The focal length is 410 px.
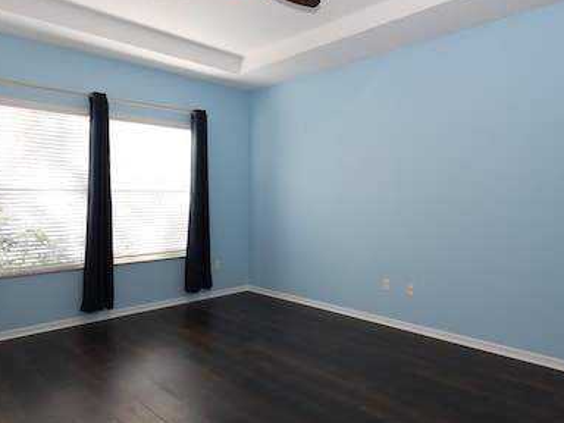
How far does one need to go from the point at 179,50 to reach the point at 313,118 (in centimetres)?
168

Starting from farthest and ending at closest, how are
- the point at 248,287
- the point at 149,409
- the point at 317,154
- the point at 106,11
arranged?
the point at 248,287 → the point at 317,154 → the point at 106,11 → the point at 149,409

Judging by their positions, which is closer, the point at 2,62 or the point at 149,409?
the point at 149,409

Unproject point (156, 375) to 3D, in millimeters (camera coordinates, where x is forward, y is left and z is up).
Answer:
(3198, 923, -1220)

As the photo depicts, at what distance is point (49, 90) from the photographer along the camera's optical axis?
418cm

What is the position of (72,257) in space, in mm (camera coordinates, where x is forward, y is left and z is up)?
(4419, 2118, -466)

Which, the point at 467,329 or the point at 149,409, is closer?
the point at 149,409

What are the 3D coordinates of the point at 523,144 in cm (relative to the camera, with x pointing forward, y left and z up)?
(315, -197, 55)

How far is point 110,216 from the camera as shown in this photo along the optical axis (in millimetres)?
4521

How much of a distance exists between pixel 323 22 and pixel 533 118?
6.97 ft

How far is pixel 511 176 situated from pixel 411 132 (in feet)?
3.47

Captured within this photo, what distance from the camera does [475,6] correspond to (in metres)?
3.05

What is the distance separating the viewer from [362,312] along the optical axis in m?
4.44

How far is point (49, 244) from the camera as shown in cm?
426

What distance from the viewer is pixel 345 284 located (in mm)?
4614

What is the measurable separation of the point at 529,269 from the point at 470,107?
1462 millimetres

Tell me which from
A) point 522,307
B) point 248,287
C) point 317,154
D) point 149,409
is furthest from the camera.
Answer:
point 248,287

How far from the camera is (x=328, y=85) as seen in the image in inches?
188

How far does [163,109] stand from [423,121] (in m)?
3.02

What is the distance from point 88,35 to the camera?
3.92m

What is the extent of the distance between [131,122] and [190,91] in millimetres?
858

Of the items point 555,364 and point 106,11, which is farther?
point 106,11

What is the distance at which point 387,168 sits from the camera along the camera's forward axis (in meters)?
4.16
